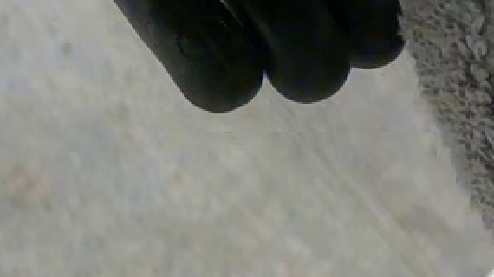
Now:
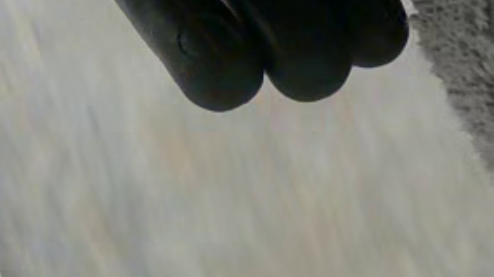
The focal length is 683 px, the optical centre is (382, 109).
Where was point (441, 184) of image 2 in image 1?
[146, 259]
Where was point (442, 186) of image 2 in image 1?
[148, 260]
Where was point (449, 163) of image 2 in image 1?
[150, 240]
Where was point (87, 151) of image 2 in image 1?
out of view
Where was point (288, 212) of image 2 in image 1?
out of view
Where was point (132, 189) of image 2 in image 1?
out of view
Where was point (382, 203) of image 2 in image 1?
out of view
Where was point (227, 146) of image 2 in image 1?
out of view
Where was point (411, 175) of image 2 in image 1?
[118, 258]
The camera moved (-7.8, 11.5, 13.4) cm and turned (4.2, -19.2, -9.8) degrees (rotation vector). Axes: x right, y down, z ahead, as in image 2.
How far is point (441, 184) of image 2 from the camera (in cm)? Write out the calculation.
In image 1: (146, 259)
Lens distortion: small
With the camera's turn undone = (146, 259) rotated by (-4.2, 19.2, 9.8) degrees = (356, 280)
Shift in y = 280 − 184 = 96 px
Pixels from centre = 280 − 109 = 171 px
Depth = (focal length × move down − pixels from centre × move ahead) / shift = (683 × 11.5 − 171 × 13.4) / 96 = (7854.5 − 2291.4) / 96 = 5563.1 / 96 = 57.9 cm
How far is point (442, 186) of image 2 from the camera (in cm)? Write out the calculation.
In image 1: (148, 260)
Lens distortion: small
With the camera's turn undone = (148, 260) rotated by (-4.2, 19.2, 9.8) degrees = (358, 281)
Shift in y = 281 − 186 = 95 px
Pixels from centre = 281 − 109 = 172 px
Depth = (focal length × move down − pixels from centre × move ahead) / shift = (683 × 11.5 − 172 × 13.4) / 95 = (7854.5 − 2304.8) / 95 = 5549.7 / 95 = 58.4 cm
